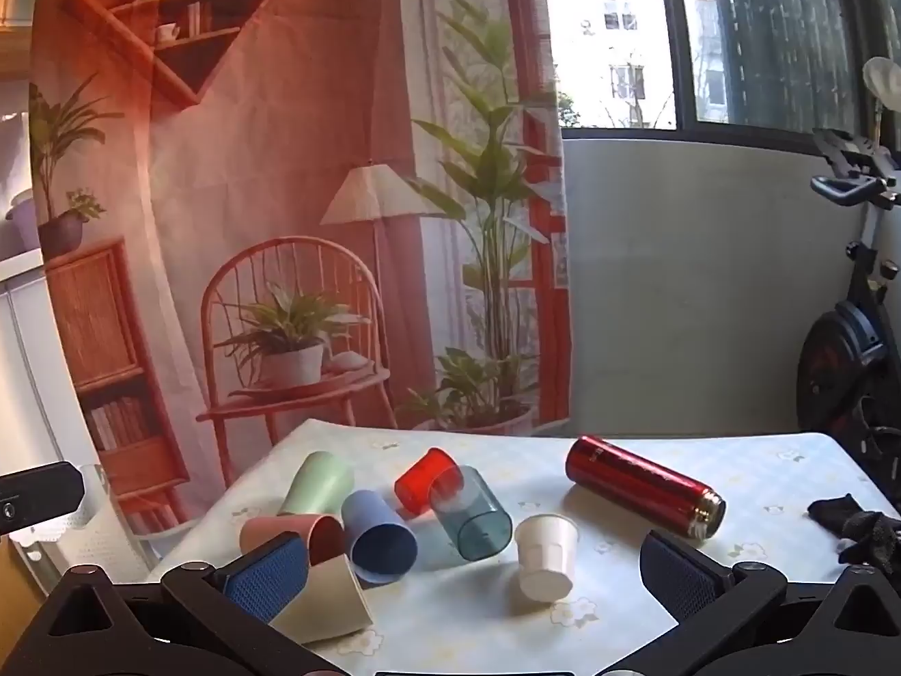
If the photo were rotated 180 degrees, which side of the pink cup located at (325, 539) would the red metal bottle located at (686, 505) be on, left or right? Left
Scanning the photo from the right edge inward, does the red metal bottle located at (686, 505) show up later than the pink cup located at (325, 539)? No
